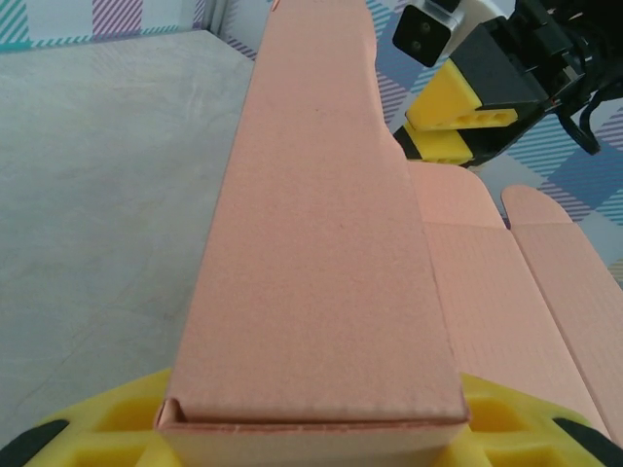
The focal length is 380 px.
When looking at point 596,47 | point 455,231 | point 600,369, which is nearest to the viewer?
point 600,369

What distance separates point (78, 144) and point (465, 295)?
364 millimetres

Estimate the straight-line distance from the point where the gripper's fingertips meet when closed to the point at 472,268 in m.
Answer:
0.12

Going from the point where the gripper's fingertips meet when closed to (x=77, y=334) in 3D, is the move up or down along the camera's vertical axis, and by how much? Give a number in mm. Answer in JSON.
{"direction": "down", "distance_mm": 30}

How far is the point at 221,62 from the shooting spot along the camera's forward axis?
60.2 centimetres

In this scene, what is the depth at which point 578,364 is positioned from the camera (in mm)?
155

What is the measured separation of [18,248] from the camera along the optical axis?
270 millimetres

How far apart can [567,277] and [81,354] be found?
28.1 cm

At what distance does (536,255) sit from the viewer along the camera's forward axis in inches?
7.53

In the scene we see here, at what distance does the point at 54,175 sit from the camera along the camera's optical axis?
0.33 meters

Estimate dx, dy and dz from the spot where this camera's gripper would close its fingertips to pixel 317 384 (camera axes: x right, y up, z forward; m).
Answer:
(0.001, 0.016, -0.045)

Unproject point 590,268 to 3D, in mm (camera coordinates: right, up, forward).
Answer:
(142, -17, 189)

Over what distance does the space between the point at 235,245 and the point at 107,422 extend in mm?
35

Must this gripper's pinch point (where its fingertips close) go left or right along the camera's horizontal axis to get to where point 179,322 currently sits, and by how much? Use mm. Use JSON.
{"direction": "left", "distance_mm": 94}

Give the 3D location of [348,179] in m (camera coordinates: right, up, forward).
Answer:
(0.008, 0.011, 0.076)

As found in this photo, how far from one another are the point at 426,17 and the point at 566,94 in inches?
4.27

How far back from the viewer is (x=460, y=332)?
167 millimetres

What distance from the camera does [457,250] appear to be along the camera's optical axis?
0.19 meters

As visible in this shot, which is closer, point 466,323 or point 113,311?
point 466,323

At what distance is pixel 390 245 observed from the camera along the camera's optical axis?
65 mm

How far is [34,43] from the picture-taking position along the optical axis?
1.517ft

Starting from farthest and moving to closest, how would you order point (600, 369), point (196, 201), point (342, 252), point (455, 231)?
point (196, 201), point (455, 231), point (600, 369), point (342, 252)

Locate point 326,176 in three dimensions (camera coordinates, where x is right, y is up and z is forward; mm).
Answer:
(4, 12, 76)

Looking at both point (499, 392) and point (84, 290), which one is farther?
point (84, 290)

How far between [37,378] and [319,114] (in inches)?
9.33

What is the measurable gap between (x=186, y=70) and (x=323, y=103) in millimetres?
519

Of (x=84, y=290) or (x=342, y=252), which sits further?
(x=84, y=290)
